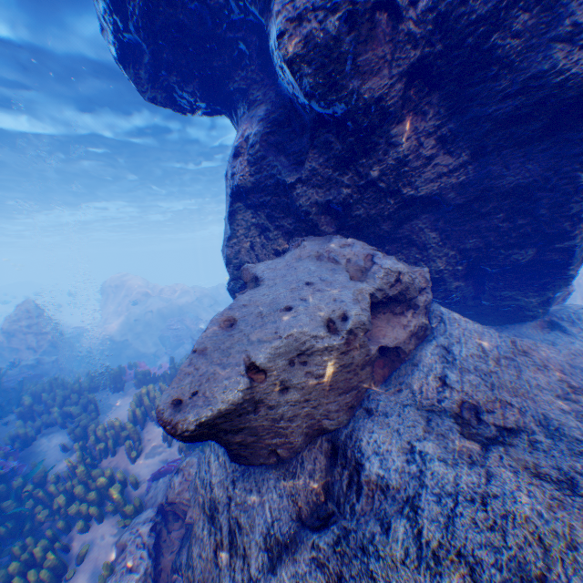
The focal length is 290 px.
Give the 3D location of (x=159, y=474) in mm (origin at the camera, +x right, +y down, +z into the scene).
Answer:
(-2771, 3845, 6137)

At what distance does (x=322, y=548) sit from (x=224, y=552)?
1.02m

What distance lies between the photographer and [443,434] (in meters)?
2.85

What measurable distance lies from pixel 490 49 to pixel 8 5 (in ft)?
38.5

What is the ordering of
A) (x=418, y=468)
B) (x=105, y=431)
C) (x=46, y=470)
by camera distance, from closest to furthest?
1. (x=418, y=468)
2. (x=46, y=470)
3. (x=105, y=431)

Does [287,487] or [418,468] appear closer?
[418,468]

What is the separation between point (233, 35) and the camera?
4.29 metres

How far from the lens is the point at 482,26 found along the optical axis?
10.2 ft

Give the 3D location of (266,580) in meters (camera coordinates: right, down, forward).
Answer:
(-0.21, 2.43, 2.45)

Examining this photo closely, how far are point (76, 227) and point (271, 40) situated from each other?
45706 mm

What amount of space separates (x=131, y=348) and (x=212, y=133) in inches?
548

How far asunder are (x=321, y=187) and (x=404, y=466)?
364 cm

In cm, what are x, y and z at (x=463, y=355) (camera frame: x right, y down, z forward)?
(229, 86, 388)

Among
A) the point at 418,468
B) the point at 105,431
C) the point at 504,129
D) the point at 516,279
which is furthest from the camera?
the point at 105,431

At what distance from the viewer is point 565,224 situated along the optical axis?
4.11 m

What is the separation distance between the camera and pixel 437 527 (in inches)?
83.4

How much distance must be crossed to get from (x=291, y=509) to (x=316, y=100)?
4.50m

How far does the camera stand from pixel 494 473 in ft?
7.70

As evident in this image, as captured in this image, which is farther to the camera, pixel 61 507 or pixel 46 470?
pixel 46 470

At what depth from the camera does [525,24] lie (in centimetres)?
302

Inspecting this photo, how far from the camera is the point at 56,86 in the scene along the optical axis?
11.1 meters

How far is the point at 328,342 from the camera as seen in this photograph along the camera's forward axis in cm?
324

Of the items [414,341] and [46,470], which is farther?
[46,470]
